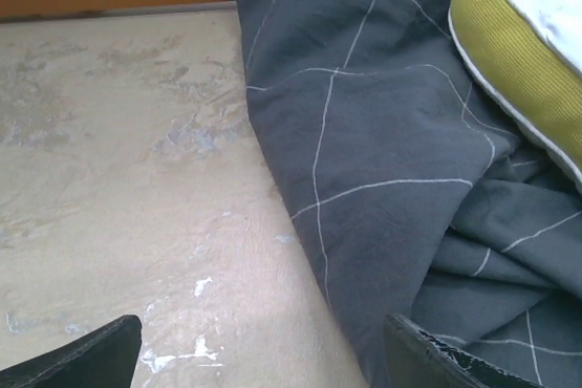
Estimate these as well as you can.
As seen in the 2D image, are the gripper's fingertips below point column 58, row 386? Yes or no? no
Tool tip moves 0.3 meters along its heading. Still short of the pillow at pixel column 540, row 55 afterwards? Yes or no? no
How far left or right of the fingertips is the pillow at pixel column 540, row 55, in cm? 13.9 centimeters right
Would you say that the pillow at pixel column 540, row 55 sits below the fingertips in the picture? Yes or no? no
